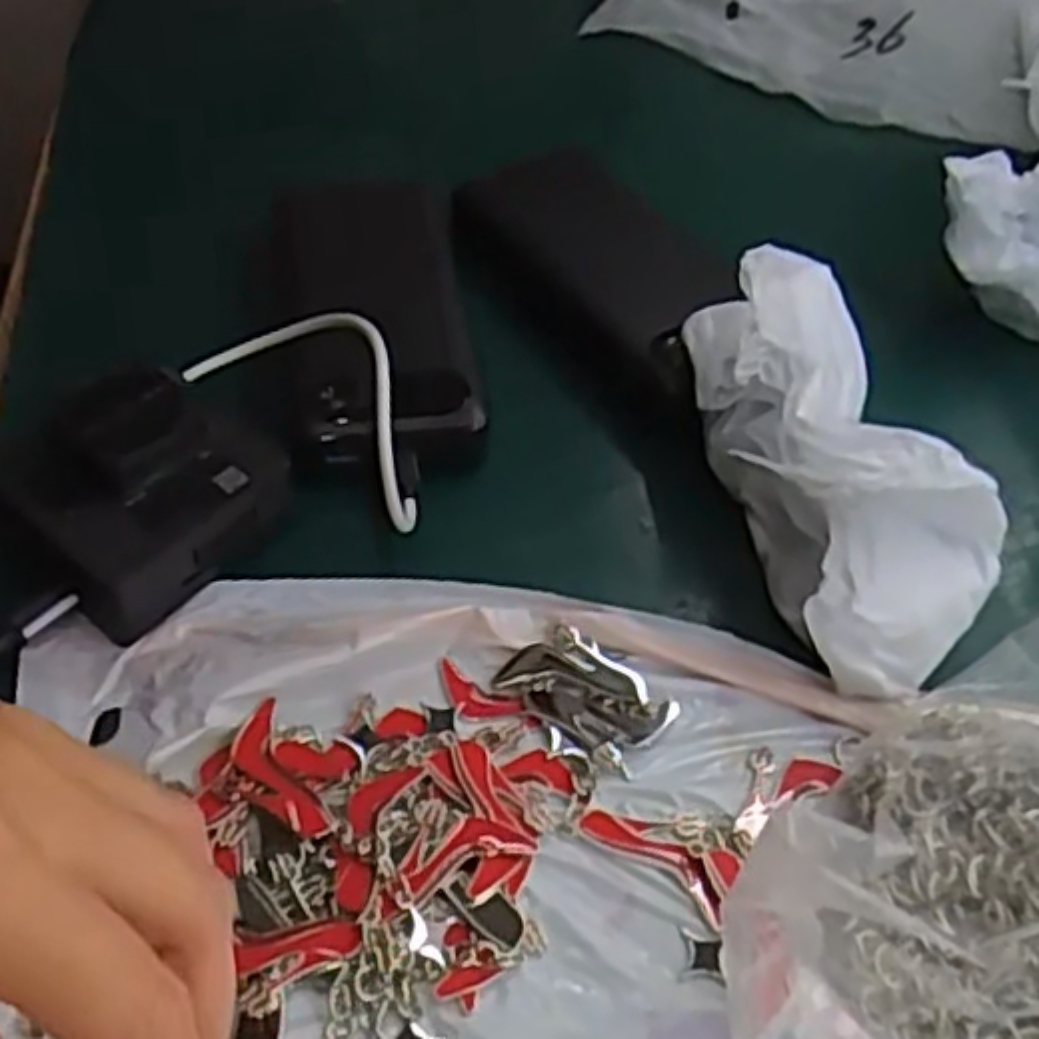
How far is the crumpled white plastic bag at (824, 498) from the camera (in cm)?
38.2
